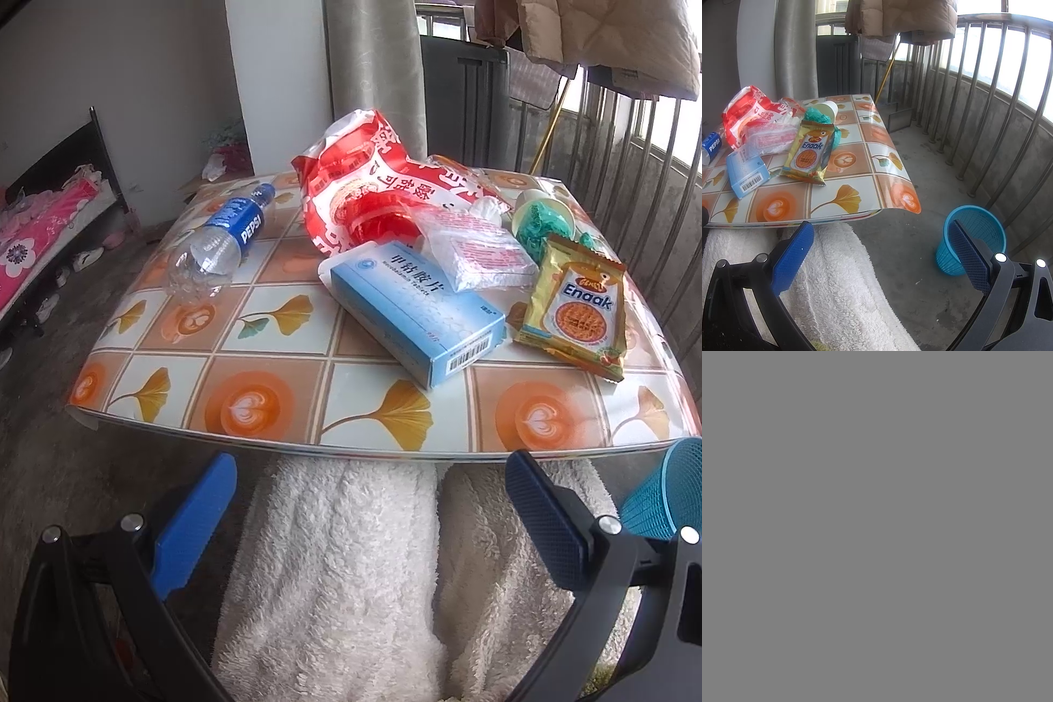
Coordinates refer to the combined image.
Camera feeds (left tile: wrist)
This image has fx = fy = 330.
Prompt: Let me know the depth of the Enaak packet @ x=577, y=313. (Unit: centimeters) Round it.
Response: 21 cm

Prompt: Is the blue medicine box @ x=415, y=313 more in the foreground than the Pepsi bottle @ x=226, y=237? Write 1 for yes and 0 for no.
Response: 1

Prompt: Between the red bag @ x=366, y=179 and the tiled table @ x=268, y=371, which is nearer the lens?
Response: the tiled table

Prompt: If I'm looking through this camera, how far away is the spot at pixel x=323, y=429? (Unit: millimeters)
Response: 202 mm

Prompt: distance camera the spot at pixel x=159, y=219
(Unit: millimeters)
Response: 1682 mm

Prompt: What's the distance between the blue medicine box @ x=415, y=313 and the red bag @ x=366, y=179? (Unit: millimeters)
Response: 216 mm

